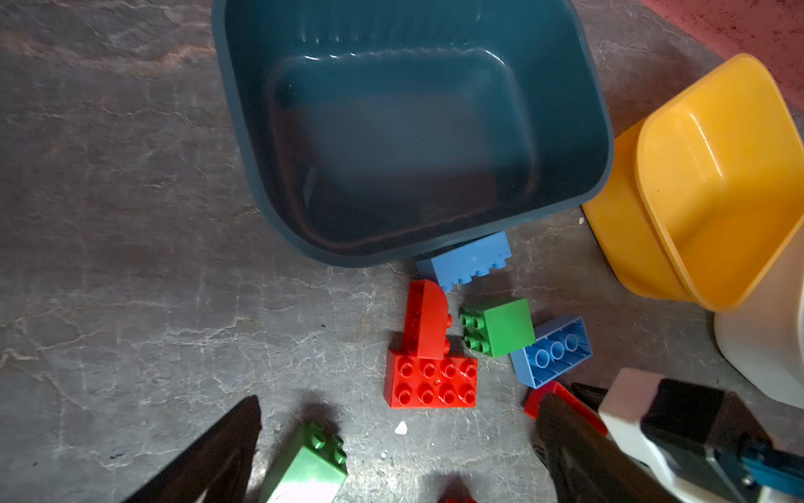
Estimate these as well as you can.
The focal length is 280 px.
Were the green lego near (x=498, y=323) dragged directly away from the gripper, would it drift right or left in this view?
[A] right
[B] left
A
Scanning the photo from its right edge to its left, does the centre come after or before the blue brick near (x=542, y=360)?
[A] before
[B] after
B
